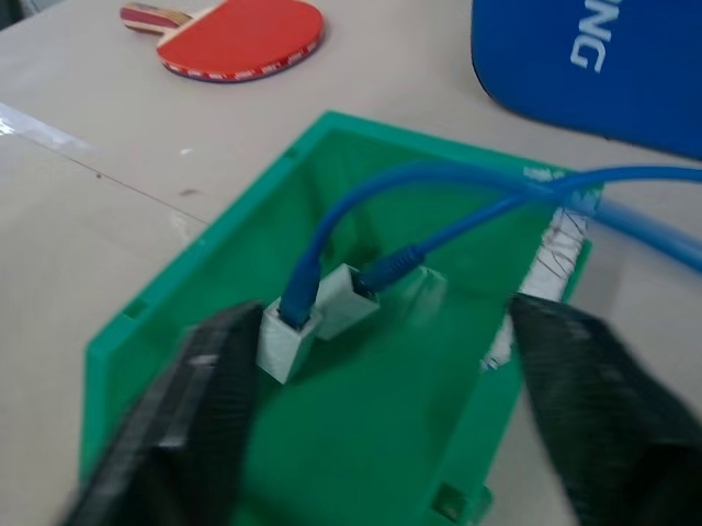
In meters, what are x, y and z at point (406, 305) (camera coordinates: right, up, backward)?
(0.029, -0.020, -0.207)

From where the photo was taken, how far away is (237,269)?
6.53 inches

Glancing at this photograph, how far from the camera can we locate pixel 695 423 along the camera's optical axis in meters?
0.061

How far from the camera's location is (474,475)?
0.101 m

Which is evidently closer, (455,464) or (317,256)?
(455,464)

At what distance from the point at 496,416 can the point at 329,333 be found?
0.327 ft

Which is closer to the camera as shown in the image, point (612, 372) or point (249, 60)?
point (612, 372)

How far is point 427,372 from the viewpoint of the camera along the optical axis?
185 millimetres

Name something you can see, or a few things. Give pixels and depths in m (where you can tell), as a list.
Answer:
- white coupler (287, 339)
- bin (142, 363): 0.145 m

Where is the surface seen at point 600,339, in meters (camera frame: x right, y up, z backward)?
(0.044, -0.013, -0.074)

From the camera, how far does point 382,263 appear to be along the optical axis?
0.180m

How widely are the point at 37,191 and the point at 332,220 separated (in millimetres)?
289

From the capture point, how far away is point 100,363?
13.5 centimetres

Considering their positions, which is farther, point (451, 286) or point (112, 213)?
point (112, 213)

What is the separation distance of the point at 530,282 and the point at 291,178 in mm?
98

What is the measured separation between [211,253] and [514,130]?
222 mm

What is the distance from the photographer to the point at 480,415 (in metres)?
0.108

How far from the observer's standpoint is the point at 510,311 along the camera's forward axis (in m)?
0.105
